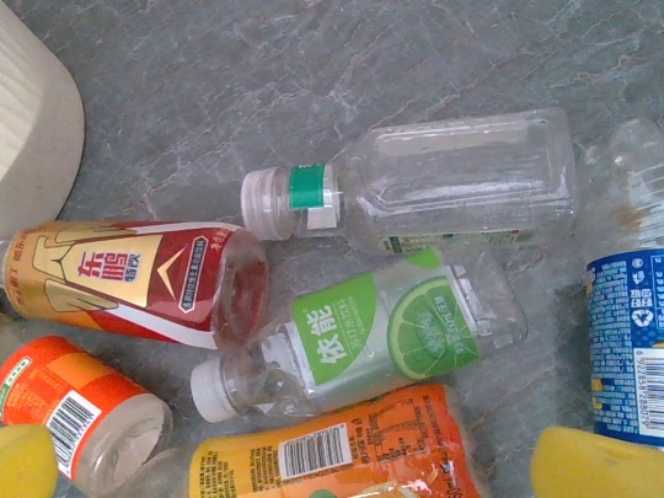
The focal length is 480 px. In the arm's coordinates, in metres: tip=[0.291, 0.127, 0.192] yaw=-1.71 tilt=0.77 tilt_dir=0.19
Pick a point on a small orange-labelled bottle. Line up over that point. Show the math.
Small orange-labelled bottle: at (67, 401)
Spot straight below the gripper: (378, 420)
Error right in the picture ≈ -0.152 m
Error up in the picture ≈ 0.007 m
Picture right, in the arm's axes = (cos(yaw), sin(yaw)) = (cos(-1.71), sin(-1.71)) = (-0.139, -0.990)
Picture up, in the arm's axes = (-sin(yaw), cos(yaw)) = (0.990, -0.139)
Move = error right · picture right + error up · picture up = -0.152 · (-0.139, -0.990) + 0.007 · (0.990, -0.139) = (0.028, 0.150) m
Goal = tip + move = (0.291, 0.127) + (0.028, 0.150) = (0.319, 0.277) m
Length of the move = √(0.028² + 0.150²) = 0.153 m
Already lined up (within 0.02 m)? 0.153 ≥ 0.02, so no
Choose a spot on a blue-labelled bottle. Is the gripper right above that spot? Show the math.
Blue-labelled bottle: at (638, 346)
Spot straight below the gripper: (378, 420)
Error right in the picture ≈ 0.102 m
Error up in the picture ≈ 0.027 m
Picture right, in the arm's axes = (cos(yaw), sin(yaw)) = (cos(-1.71), sin(-1.71)) = (-0.139, -0.990)
Picture up, in the arm's axes = (-sin(yaw), cos(yaw)) = (0.990, -0.139)
Move = error right · picture right + error up · picture up = 0.102 · (-0.139, -0.990) + 0.027 · (0.990, -0.139) = (0.013, -0.105) m
Goal = tip + move = (0.291, 0.127) + (0.013, -0.105) = (0.304, 0.022) m
Length of the move = √(0.013² + (-0.105)²) = 0.106 m
Lined up (within 0.02 m)? 0.106 ≥ 0.02, so no
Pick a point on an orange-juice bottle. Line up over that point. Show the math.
Orange-juice bottle: at (325, 481)
Spot straight below the gripper: (378, 420)
Error right in the picture ≈ -0.024 m
Error up in the picture ≈ -0.026 m
Picture right, in the arm's axes = (cos(yaw), sin(yaw)) = (cos(-1.71), sin(-1.71)) = (-0.139, -0.990)
Picture up, in the arm's axes = (-sin(yaw), cos(yaw)) = (0.990, -0.139)
Move = error right · picture right + error up · picture up = -0.024 · (-0.139, -0.990) + (-0.026) · (0.990, -0.139) = (-0.022, 0.027) m
Goal = tip + move = (0.291, 0.127) + (-0.022, 0.027) = (0.269, 0.154) m
Length of the move = √((-0.022)² + 0.027²) = 0.035 m
Already lined up (within 0.02 m)? 0.035 ≥ 0.02, so no
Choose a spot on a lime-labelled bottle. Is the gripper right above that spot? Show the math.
Lime-labelled bottle: at (374, 339)
Spot straight below the gripper: (378, 420)
Error right in the picture ≈ -0.001 m
Error up in the picture ≈ 0.034 m
Picture right, in the arm's axes = (cos(yaw), sin(yaw)) = (cos(-1.71), sin(-1.71)) = (-0.139, -0.990)
Picture up, in the arm's axes = (-sin(yaw), cos(yaw)) = (0.990, -0.139)
Move = error right · picture right + error up · picture up = -0.001 · (-0.139, -0.990) + 0.034 · (0.990, -0.139) = (0.034, -0.004) m
Goal = tip + move = (0.291, 0.127) + (0.034, -0.004) = (0.325, 0.123) m
Length of the move = √(0.034² + (-0.004)²) = 0.034 m
Lined up (within 0.02 m)? 0.034 ≥ 0.02, so no
